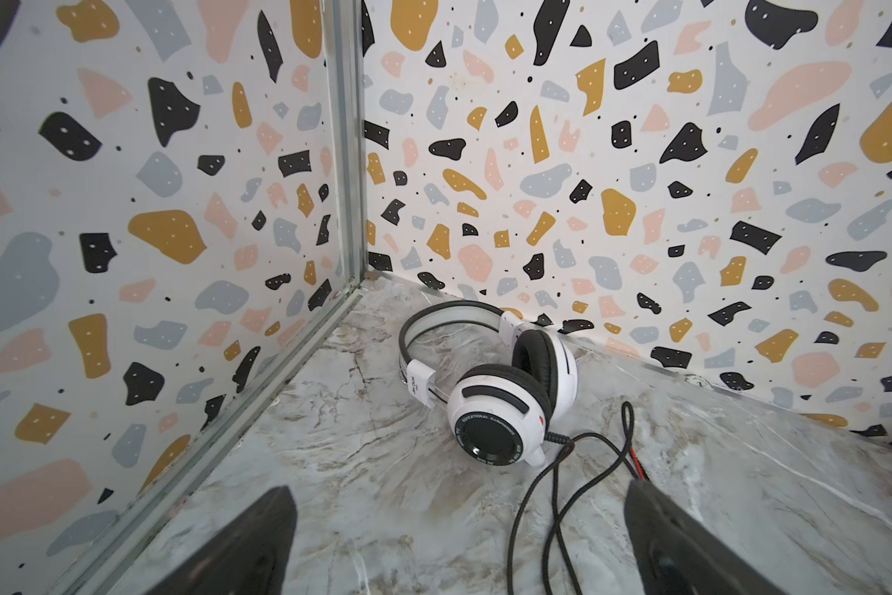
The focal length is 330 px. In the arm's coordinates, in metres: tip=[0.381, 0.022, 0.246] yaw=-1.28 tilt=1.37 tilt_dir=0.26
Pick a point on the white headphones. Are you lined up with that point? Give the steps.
White headphones: at (505, 402)
Where the gripper would land if lowered vertically: below the image
Offset right in the image ≈ 0.066 m
Offset up in the image ≈ 0.149 m
Image right, in the arm's axes = (cos(yaw), sin(yaw)) = (cos(-1.28), sin(-1.28)) = (0.287, -0.958)
Image up, in the arm's axes = (-sin(yaw), cos(yaw)) = (0.958, 0.287)
Move = offset right × image right + offset up × image up = 0.066 × (0.287, -0.958) + 0.149 × (0.958, 0.287) = (0.162, -0.020) m
New position = tip + move = (0.381, 0.022) + (0.162, -0.020) = (0.543, 0.002) m
Distance to move = √(0.162² + (-0.020)²) = 0.163 m
Lined up (within 0.02 m)? 0.163 ≥ 0.02, so no
